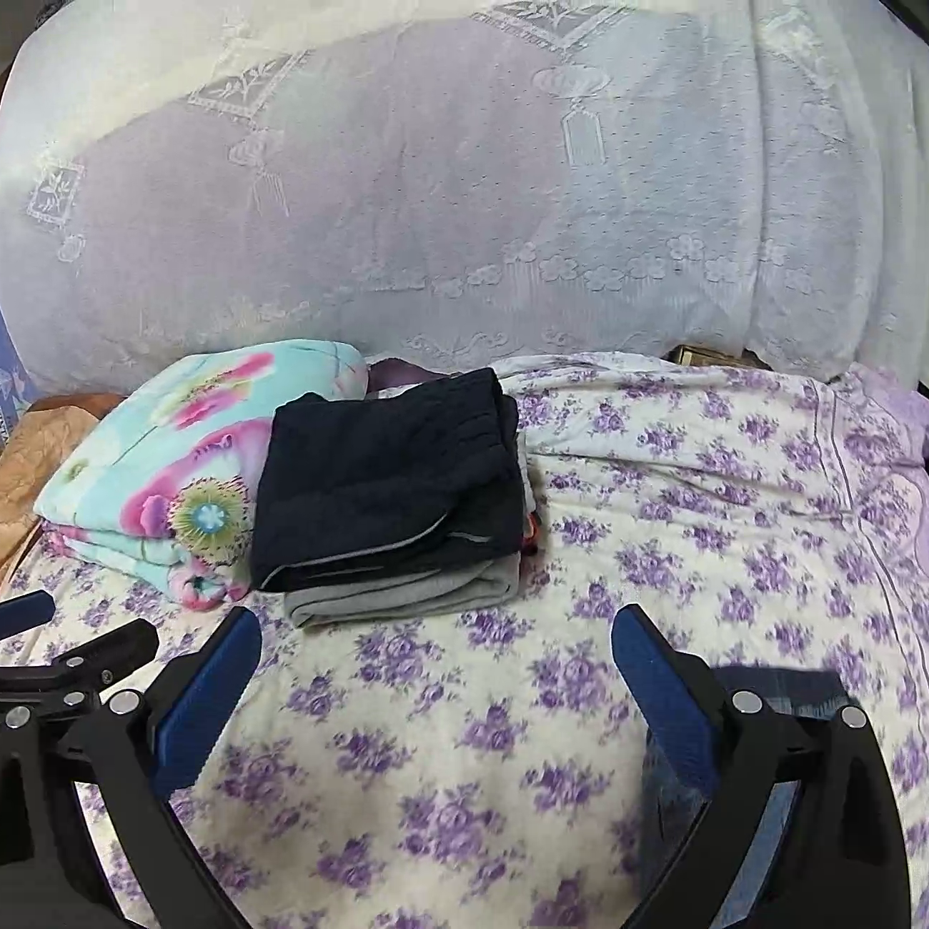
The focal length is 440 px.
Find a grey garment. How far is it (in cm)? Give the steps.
Pixel: (492, 582)
Edges: (286, 616), (518, 577)
Apparent size = sqrt((518 - 286)^2 + (616 - 577)^2) = 235 px
Physical size ≈ 23.2 cm
Distance = focal length * physical size / apparent size = 440 * 23.2 / 235 = 43.4 cm
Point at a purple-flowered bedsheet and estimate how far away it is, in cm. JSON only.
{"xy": [433, 772], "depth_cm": 30.8}
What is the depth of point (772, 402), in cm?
48.7
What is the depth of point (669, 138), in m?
0.375
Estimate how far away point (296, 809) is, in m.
0.279
